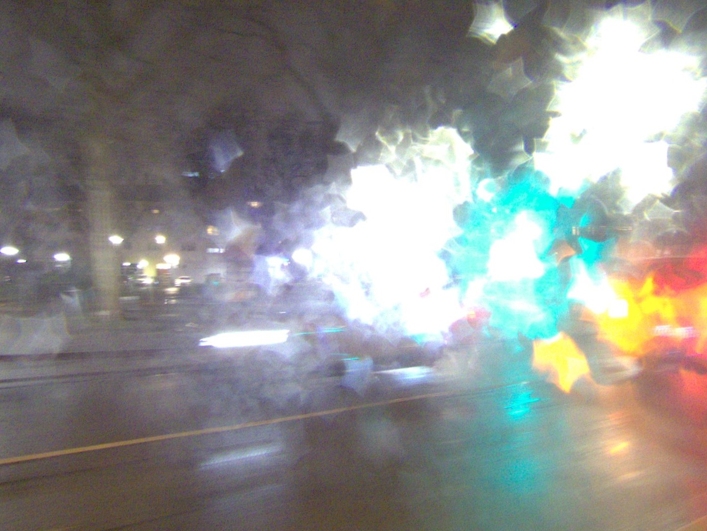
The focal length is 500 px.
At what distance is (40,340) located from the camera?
9992 mm

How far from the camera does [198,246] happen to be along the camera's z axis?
76811 mm

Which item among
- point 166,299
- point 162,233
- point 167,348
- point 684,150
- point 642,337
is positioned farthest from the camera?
point 162,233

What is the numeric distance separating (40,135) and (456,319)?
16480 mm

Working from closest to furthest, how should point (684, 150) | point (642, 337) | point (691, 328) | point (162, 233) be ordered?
1. point (691, 328)
2. point (642, 337)
3. point (684, 150)
4. point (162, 233)

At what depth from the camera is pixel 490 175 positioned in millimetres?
16636

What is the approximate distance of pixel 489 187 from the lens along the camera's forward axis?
655 inches

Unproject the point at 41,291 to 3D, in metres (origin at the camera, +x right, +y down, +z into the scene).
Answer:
(-13.72, 1.10, 21.10)

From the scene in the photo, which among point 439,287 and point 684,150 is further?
point 684,150

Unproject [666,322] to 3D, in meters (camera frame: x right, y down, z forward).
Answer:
(4.54, 0.80, 7.62)

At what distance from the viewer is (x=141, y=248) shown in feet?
250

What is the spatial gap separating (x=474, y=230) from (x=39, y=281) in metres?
21.7

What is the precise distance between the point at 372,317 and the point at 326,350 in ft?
2.90

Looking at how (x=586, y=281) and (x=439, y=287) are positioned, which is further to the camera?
(x=586, y=281)

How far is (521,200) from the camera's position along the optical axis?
1641cm

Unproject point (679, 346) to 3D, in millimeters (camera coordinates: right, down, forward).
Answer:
(4645, 1109, 7473)

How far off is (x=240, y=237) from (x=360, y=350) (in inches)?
391

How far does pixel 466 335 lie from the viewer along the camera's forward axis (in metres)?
8.34

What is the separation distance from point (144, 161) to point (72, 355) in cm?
1284

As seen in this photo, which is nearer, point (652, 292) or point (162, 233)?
point (652, 292)

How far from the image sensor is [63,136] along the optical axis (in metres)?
20.8

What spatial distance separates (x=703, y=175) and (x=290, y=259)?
50746 mm

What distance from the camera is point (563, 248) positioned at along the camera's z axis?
36.5 metres
